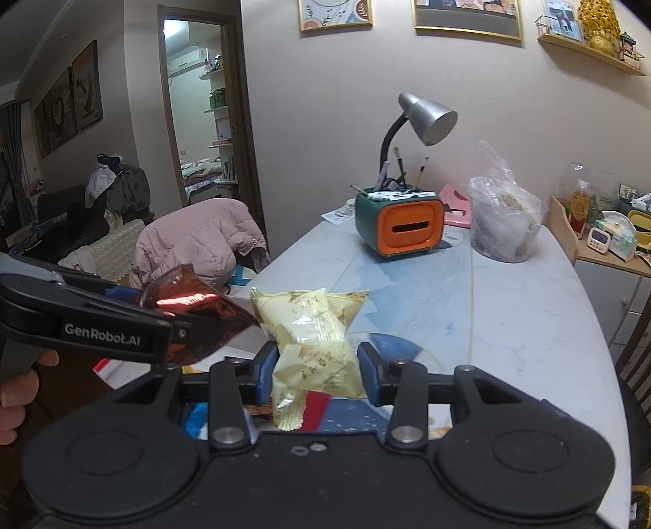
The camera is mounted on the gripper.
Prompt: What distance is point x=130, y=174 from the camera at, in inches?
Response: ~63.6 in

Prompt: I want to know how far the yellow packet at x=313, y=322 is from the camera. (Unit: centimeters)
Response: ~14.2 cm

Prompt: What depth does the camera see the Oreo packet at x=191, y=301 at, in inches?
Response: ~6.9 in

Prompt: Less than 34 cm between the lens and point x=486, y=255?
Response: no

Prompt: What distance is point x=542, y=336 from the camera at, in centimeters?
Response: ~43.8 cm

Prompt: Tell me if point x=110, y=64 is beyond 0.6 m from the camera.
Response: yes

